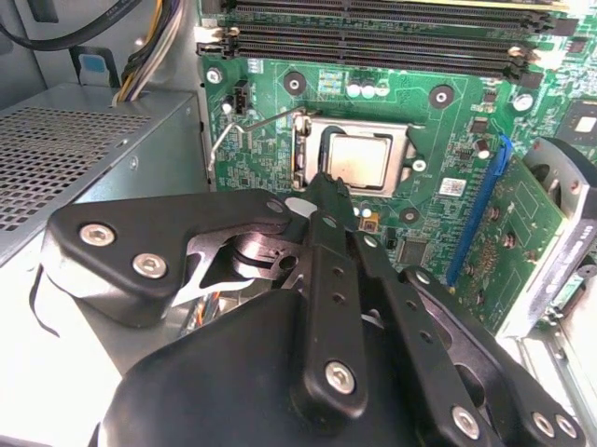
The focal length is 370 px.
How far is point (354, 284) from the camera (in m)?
0.092
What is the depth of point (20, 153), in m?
0.153
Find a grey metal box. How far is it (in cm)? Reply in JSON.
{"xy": [71, 148], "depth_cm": 15.8}
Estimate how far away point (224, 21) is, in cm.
17.5
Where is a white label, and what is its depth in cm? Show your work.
Location: (452, 186)
Edges: (440, 185), (465, 188)
Size in pixels = √((465 − 440)² + (188 − 185)²) = 25 px
Actual size ≈ 1.5 cm
Distance from the camera = focal length × actual size ÷ size in pixels = 370 × 1.5 ÷ 25 = 22.2 cm
